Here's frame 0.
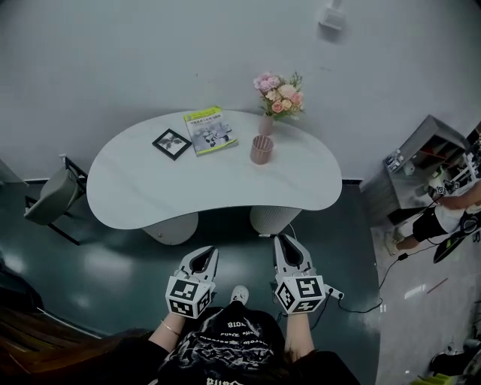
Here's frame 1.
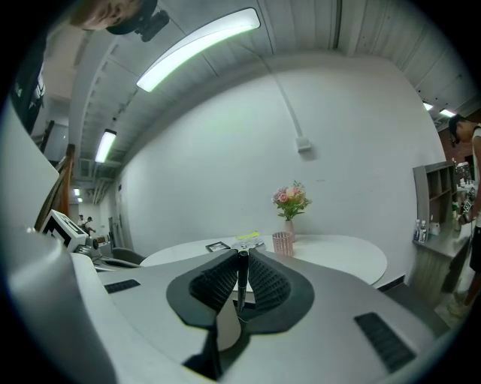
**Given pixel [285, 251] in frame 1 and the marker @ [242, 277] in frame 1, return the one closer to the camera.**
marker @ [242, 277] in frame 1

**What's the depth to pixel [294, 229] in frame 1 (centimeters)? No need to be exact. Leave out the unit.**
74

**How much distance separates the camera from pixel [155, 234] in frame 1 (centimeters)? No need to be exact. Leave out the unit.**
133

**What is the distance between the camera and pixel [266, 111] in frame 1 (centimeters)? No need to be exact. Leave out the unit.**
84

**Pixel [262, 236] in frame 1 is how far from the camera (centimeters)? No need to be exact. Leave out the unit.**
80

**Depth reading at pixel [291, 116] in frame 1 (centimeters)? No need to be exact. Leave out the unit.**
77

